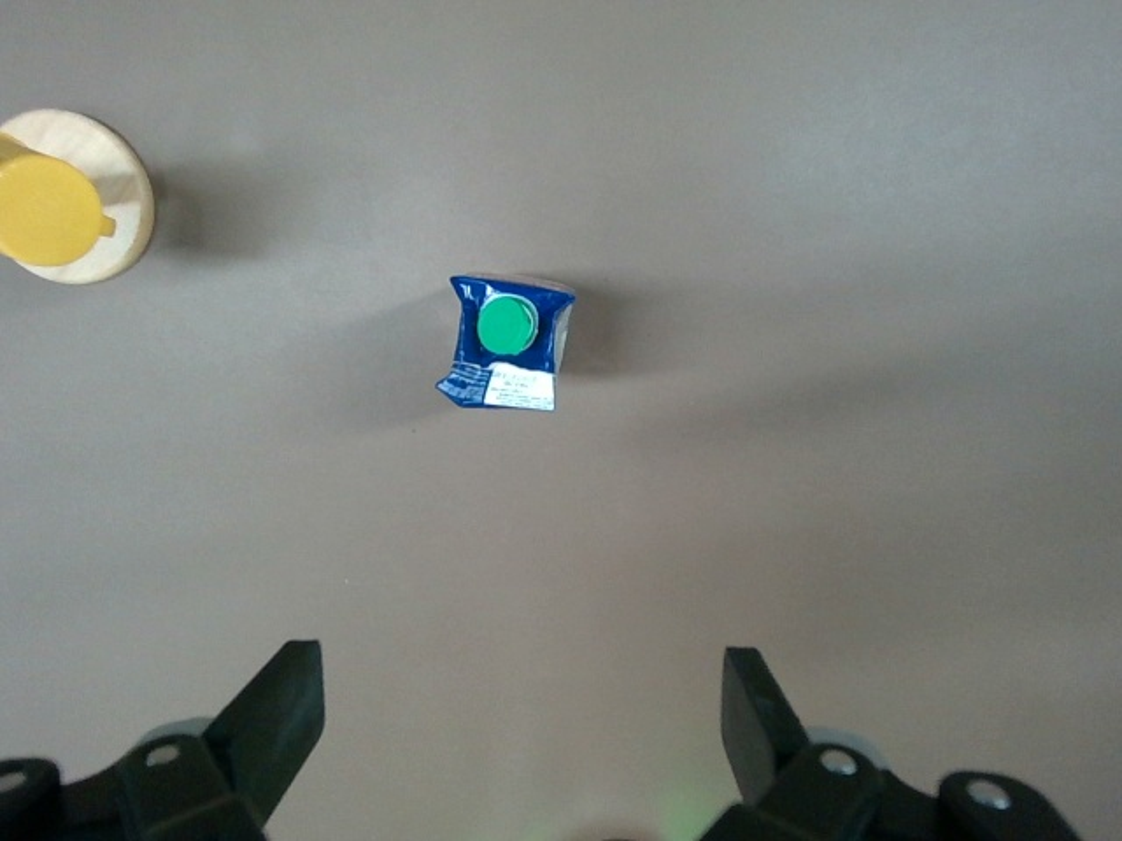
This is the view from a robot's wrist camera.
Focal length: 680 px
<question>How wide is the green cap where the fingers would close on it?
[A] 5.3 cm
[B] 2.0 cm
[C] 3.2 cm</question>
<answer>[C]</answer>
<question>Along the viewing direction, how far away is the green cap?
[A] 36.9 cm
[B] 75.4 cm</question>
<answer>[A]</answer>
